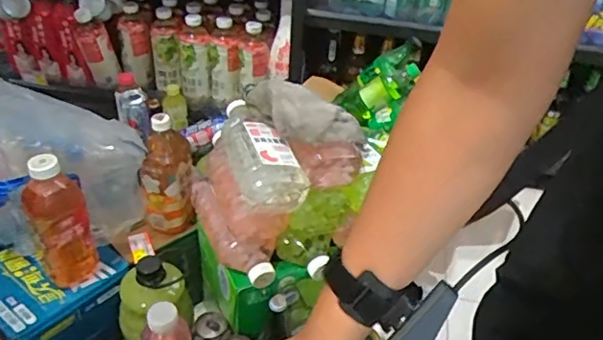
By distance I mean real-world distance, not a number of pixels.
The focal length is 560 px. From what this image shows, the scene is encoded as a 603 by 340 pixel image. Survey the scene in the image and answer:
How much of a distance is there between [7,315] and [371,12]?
3.107ft

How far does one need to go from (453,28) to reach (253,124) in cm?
53.6

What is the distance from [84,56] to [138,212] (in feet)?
2.196

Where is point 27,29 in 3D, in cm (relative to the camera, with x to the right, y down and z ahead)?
(-69.6, -35.7, 141.4)

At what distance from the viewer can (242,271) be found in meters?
0.874

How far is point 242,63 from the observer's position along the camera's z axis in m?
1.414

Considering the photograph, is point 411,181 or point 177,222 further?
point 177,222

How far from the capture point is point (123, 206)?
0.990 m

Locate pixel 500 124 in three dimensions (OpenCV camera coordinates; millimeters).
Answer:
(124, -28, 346)

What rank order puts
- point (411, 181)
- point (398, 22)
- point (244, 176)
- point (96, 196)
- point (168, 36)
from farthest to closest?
point (168, 36) → point (398, 22) → point (96, 196) → point (244, 176) → point (411, 181)

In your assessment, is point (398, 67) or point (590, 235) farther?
point (398, 67)

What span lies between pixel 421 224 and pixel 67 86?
4.552ft

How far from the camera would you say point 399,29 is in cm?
130.1

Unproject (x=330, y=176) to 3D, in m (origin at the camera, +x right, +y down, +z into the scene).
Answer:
(0.045, 0.009, 0.847)

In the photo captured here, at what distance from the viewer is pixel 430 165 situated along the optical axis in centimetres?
36.3

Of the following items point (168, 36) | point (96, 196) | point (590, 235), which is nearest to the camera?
point (590, 235)

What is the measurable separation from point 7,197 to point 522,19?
0.770m

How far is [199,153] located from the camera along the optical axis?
3.712 feet

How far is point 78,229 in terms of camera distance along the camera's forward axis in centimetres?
81.8

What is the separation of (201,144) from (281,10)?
41.8cm

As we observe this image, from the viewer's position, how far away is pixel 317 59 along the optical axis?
53.76 inches

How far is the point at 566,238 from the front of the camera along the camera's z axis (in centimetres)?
66.0

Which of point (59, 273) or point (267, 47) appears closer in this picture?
point (59, 273)
